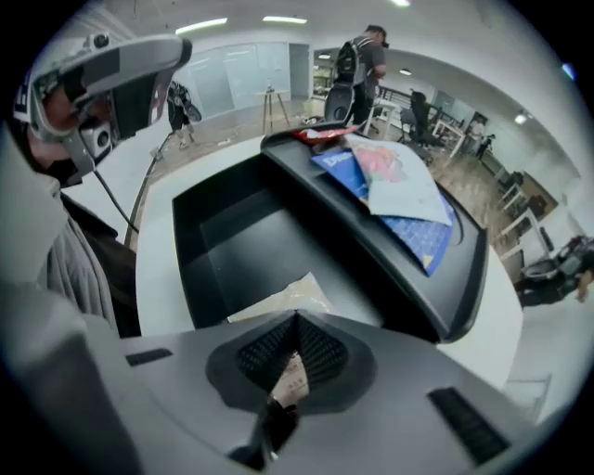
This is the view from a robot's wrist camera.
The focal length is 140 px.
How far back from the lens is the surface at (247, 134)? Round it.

about 83 in

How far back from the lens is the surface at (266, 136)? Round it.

about 5 in

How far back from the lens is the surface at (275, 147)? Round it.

about 6 in

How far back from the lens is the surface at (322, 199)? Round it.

about 4 in

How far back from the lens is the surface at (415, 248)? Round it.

about 3 in

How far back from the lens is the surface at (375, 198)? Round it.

about 3 in

